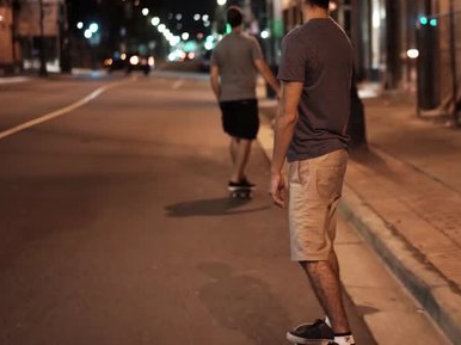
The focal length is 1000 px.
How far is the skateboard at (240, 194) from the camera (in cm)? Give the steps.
Edge pixels: (229, 193), (251, 193)
True size ≈ 23.8 cm
Apparent size = 251 - 229 = 22 px
Depth = focal length * true size / apparent size = 1000 * 23.8 / 22 = 1081.8 cm
